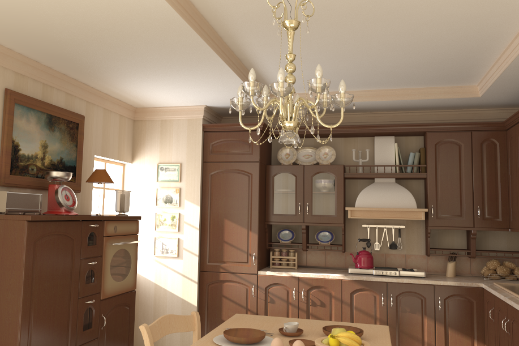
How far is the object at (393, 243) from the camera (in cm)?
517.3
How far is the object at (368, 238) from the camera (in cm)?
522.7
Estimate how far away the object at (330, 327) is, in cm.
253.8
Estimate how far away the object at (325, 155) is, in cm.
528.0
